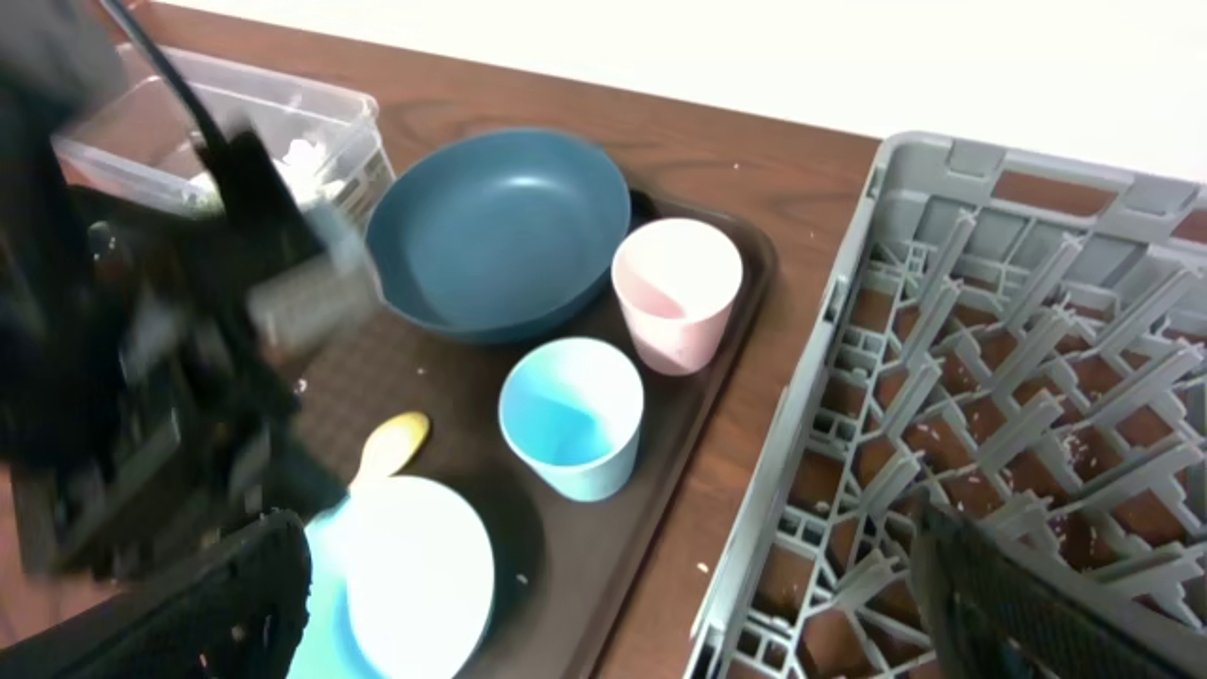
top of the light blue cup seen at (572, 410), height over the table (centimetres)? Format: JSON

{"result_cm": 8.3}

